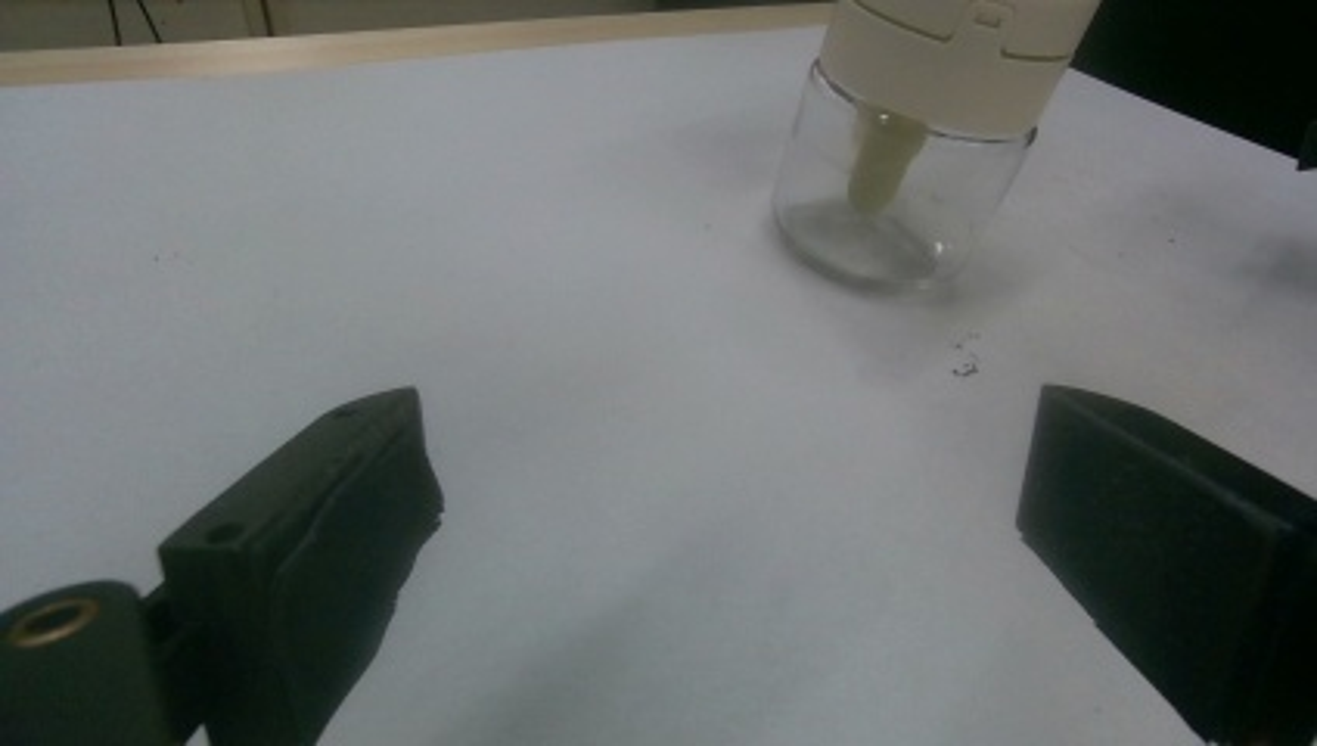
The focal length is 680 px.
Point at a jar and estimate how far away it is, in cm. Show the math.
Pixel: (899, 203)
Edges: (811, 66), (1023, 164)
Span in the image = sqrt((1023 - 811)**2 + (164 - 66)**2) = 234 px
Physical span ~ 8.3 cm
Depth = focal length * physical span / span in the image = 680 * 8.3 / 234 = 24.1 cm
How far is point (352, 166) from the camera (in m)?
0.277
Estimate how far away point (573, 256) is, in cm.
25.7
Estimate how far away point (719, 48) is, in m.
0.449
